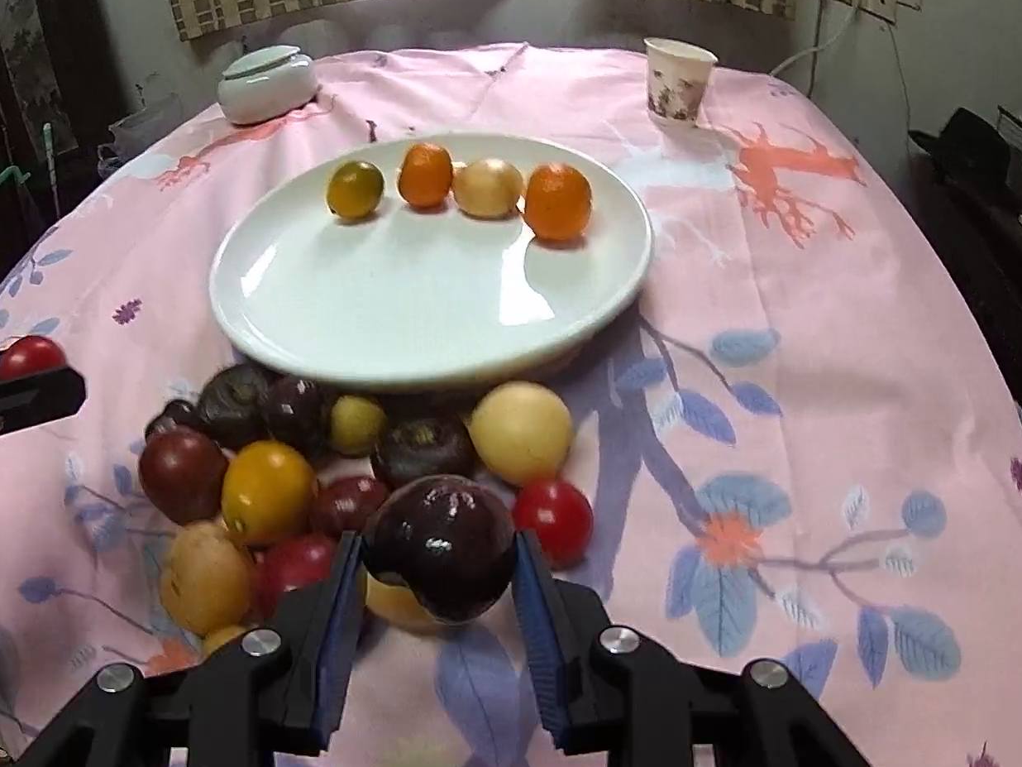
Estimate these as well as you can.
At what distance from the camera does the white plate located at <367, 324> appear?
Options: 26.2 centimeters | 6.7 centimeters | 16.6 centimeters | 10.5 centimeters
26.2 centimeters
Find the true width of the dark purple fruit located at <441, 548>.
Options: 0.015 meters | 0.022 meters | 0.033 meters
0.033 meters
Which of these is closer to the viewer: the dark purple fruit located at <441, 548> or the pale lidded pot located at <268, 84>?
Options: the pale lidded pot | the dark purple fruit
the dark purple fruit
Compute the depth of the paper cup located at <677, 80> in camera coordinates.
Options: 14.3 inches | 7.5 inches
14.3 inches
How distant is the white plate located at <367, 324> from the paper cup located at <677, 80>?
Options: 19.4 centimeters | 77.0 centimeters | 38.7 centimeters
38.7 centimeters
